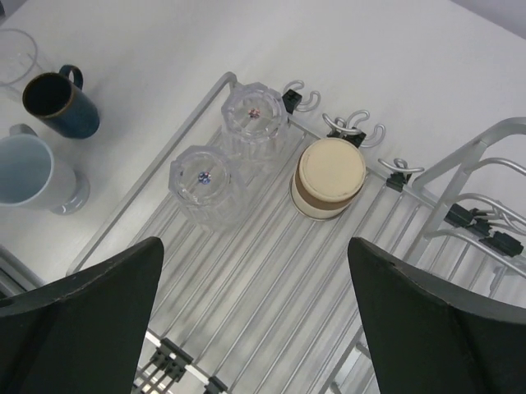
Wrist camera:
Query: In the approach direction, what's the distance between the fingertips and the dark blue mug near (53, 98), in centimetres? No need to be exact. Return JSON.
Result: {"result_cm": 30}
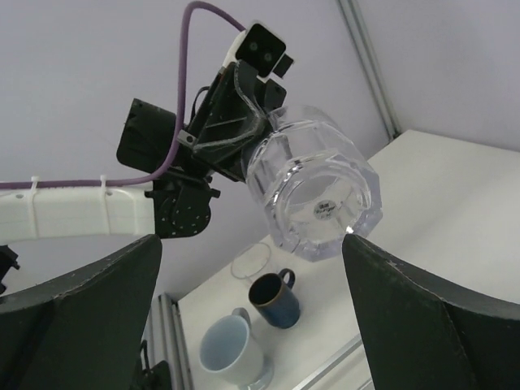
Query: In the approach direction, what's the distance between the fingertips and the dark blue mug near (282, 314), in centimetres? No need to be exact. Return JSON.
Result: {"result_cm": 10}
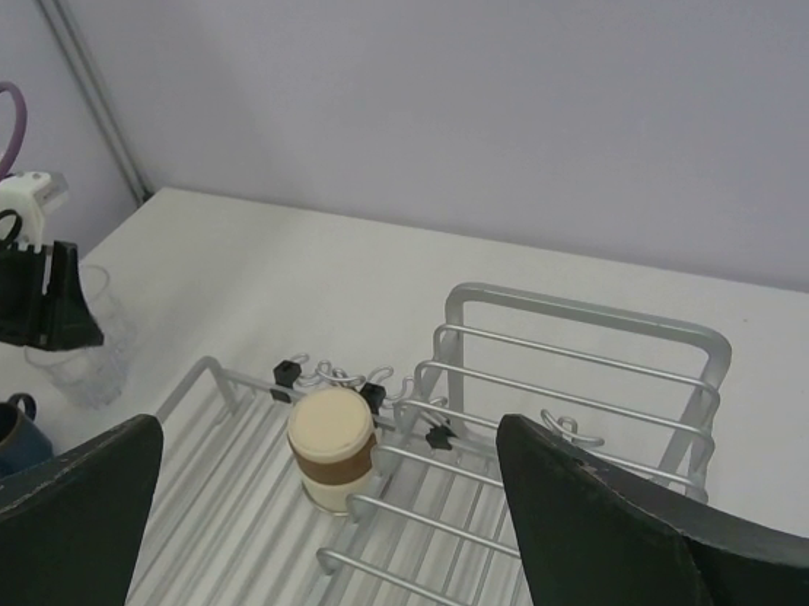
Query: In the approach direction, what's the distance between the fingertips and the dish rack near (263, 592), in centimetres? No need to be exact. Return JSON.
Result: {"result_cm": 7}
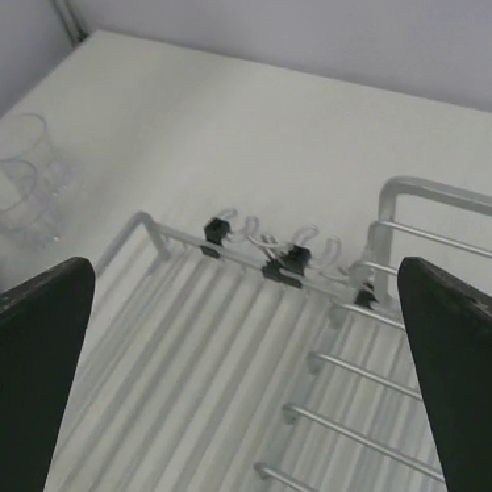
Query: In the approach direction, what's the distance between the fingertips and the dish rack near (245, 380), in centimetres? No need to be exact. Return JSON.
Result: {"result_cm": 10}
